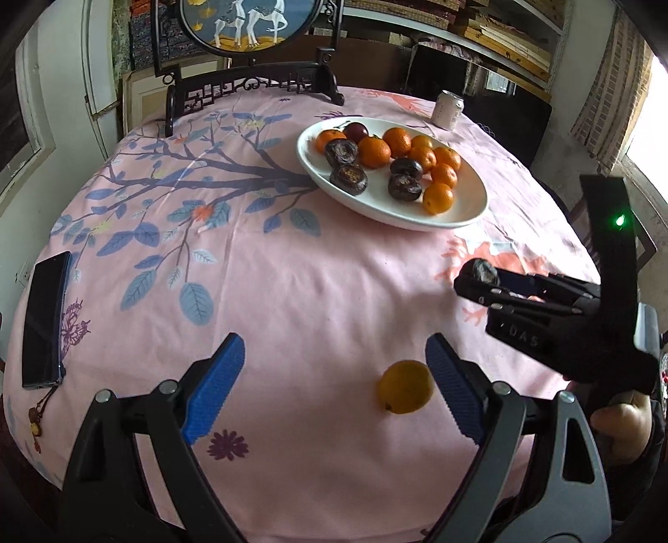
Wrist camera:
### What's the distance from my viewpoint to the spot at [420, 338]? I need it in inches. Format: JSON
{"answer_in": 8}

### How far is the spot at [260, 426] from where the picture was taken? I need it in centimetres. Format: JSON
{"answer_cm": 14}

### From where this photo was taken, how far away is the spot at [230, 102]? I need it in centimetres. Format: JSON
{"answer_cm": 46}

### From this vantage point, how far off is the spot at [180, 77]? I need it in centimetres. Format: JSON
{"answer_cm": 34}

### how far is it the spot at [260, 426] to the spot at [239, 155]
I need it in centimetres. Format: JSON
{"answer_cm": 33}

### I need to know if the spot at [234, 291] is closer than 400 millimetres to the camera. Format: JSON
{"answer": true}

